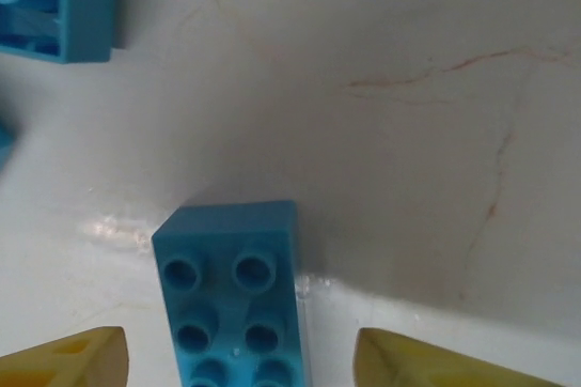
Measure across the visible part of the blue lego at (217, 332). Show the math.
True span ≈ 2.9 cm
Edges: (172, 336), (299, 327)
Apparent span = √((299 − 172)² + (336 − 327)²) = 127 px
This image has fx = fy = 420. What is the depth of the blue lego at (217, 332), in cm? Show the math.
Distance from the camera = focal length × true span ÷ apparent span = 420 × 2.9 ÷ 127 = 9.6 cm
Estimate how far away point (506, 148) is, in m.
0.093
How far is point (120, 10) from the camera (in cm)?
10.0
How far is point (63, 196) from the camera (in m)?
0.118
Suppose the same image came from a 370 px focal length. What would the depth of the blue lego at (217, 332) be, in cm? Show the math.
Distance from the camera = focal length × true span ÷ apparent span = 370 × 2.9 ÷ 127 = 8.4 cm
